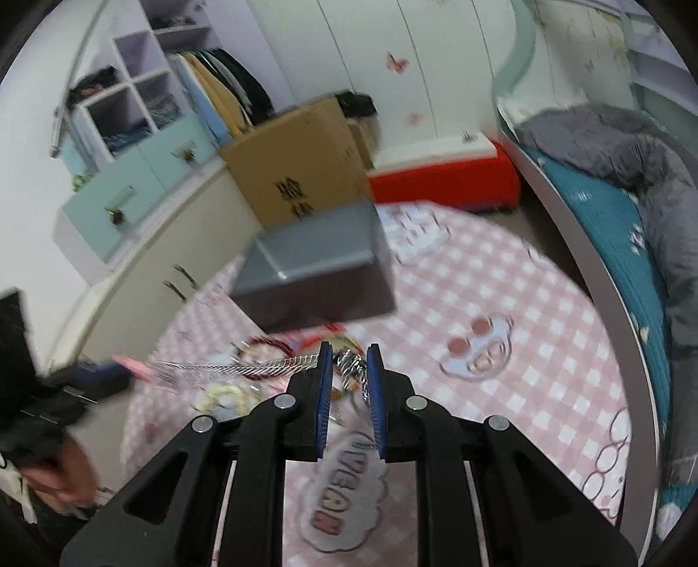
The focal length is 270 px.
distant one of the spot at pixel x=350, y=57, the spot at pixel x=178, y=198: spot at pixel x=350, y=57
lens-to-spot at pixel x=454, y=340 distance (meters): 0.197
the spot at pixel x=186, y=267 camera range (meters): 0.776
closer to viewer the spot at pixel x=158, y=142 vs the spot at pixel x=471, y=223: spot at pixel x=471, y=223
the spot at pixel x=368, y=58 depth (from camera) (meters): 1.041
